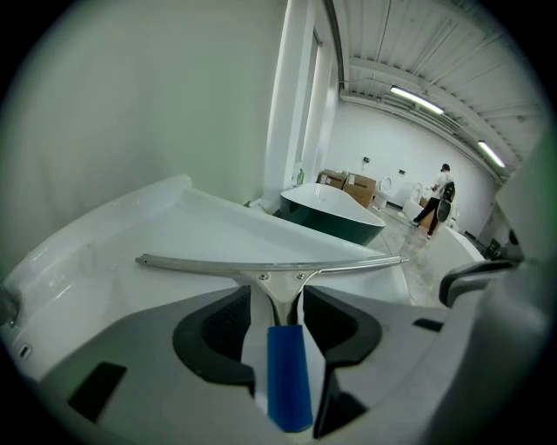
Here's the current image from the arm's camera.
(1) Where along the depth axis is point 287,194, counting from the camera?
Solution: 1039 mm.
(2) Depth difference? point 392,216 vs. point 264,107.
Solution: 1956 mm.
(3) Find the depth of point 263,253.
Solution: 191 mm.
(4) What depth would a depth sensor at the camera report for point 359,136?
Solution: 3034 mm.
